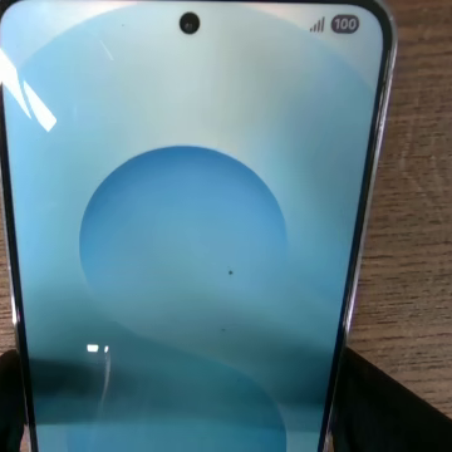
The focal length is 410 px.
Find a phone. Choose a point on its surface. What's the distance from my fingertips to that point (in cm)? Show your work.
Where the fingertips would meet: pixel (173, 370), depth ≈ 9.5 cm
Phone: pixel (190, 112), depth ≈ 7.2 cm
Ahead = object depth - fingertip depth = 7.2 - 9.5 = -2.3 cm
Right of the fingertips ≈ 0.3 cm
Down from the fingertips ≈ -5.4 cm
Straight-line distance = sqrt(ahead^2 + right^2 + down^2) = sqrt((-2.3)^2 + 0.3^2 + (-5.4)^2) = 5.9 cm
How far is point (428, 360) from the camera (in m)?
0.098
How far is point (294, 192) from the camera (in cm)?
7.6
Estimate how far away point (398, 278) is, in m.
0.092
